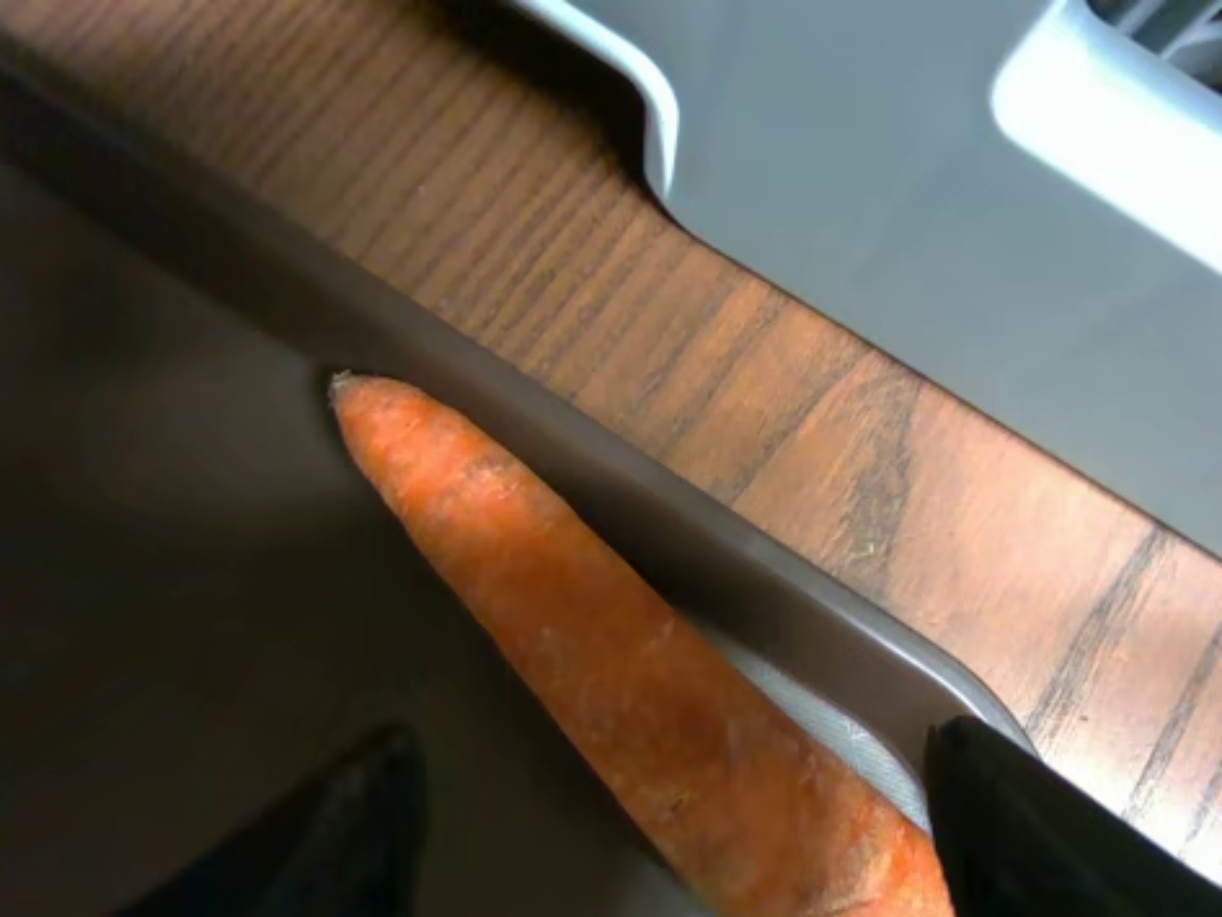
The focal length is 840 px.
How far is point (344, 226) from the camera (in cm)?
13.9
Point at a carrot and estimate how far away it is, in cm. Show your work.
Location: (786, 840)
Edge pixels: (568, 735), (679, 616)
Size in pixels = √((679 - 568)² + (735 - 616)²) = 163 px
Real size ≈ 2.2 cm
Depth = focal length · real size / size in pixels = 840 · 2.2 / 163 = 11.3 cm
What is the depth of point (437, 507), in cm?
11.6
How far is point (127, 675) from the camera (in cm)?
12.3
